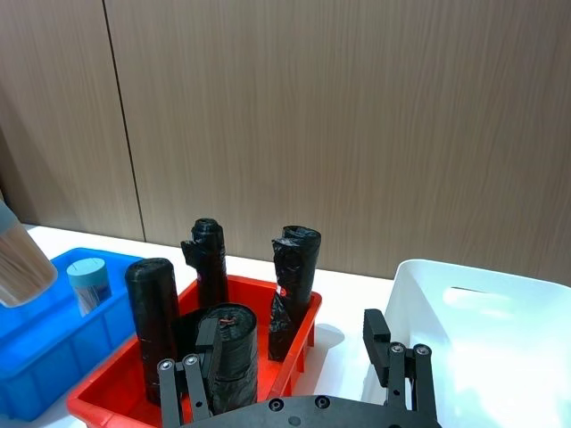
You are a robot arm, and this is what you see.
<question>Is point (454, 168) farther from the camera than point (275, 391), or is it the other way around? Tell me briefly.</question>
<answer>Of point (454, 168) and point (275, 391), the camera is farther from point (454, 168).</answer>
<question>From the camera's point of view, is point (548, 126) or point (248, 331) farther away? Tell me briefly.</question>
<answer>Depth comparison of point (248, 331) and point (548, 126): the farther is point (548, 126).</answer>
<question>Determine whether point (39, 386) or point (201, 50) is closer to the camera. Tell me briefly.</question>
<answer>Measured from the camera, the closer of point (39, 386) and point (201, 50) is point (39, 386).</answer>
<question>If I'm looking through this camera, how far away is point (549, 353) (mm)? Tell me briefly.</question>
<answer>The range from the camera to point (549, 353) is 399 mm.</answer>
